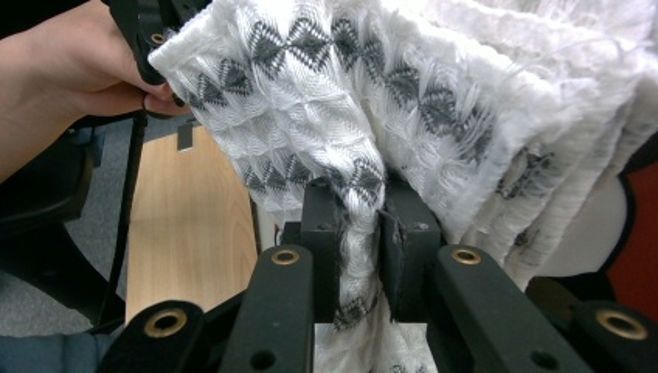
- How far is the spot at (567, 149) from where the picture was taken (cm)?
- Close to 6.7 cm.
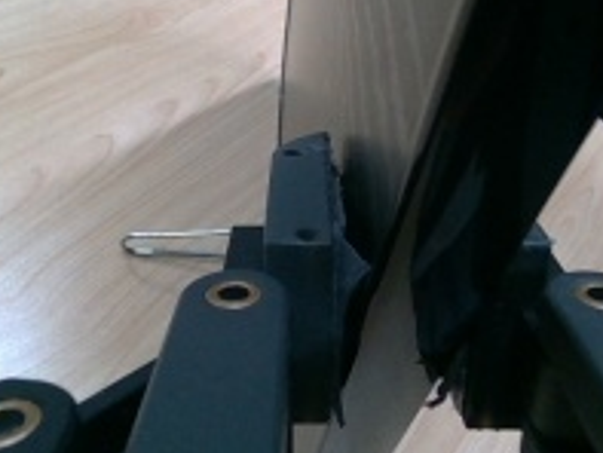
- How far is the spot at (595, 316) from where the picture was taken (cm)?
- Close to 7.4 cm.
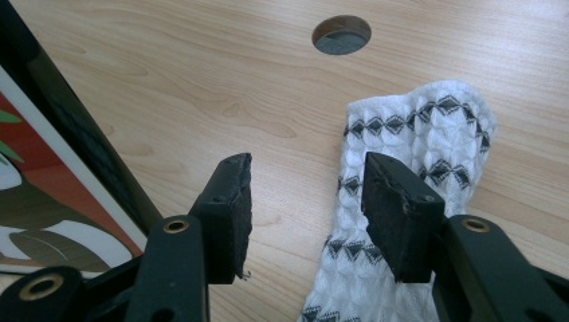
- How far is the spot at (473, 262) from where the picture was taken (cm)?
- Close to 5.6 cm.
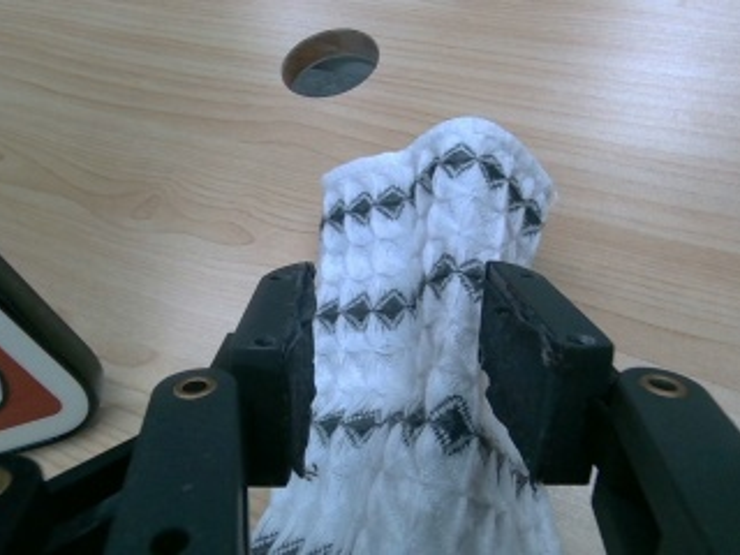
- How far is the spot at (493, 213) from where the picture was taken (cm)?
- Close to 13.1 cm.
